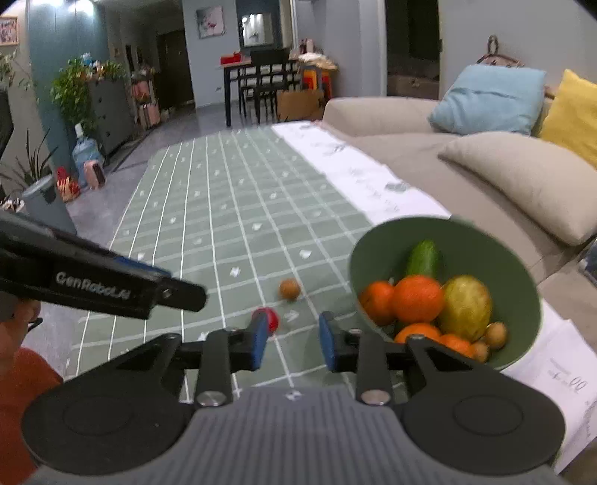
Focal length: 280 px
- In the actual world, the green bowl at x=522, y=276 is how far from pixel x=490, y=357? A rough figure will do. Don't use digits.
- Nine centimetres
- Pixel x=201, y=109 or the yellow-green fruit at x=466, y=306: which one is farther away from the camera?
- Pixel x=201, y=109
- Estimate the distance between the camera and pixel x=98, y=128. A rough figure will do. Don't use digits.
- Two hundred eight centimetres
- Judging from the image, how far is pixel x=288, y=53 from pixel x=488, y=279? A rough figure will do. Don't use digits.
- Three hundred three centimetres
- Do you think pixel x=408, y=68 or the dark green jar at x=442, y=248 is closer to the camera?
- Not found
- Which one is closer to the lens, pixel x=450, y=205 or the small brown fruit at x=289, y=288, in this image?
- The small brown fruit at x=289, y=288
